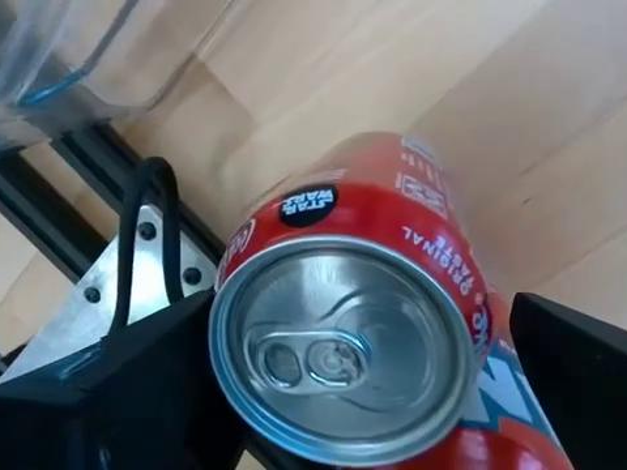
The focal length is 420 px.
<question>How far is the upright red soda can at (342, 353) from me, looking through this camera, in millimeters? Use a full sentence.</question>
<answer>Seen from the camera, the upright red soda can at (342, 353) lies at a depth of 77 millimeters.</answer>
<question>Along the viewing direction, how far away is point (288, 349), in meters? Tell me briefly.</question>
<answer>Measured from the camera, point (288, 349) is 0.079 meters away.</answer>
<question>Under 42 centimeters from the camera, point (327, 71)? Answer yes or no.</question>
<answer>yes</answer>
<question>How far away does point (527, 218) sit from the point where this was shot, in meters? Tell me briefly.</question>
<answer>Point (527, 218) lies at roughly 0.184 meters from the camera.</answer>
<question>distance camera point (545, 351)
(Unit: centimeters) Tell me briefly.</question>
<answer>The distance between the lens and point (545, 351) is 9.0 centimeters.</answer>
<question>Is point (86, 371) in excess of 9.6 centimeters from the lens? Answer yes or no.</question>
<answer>no</answer>
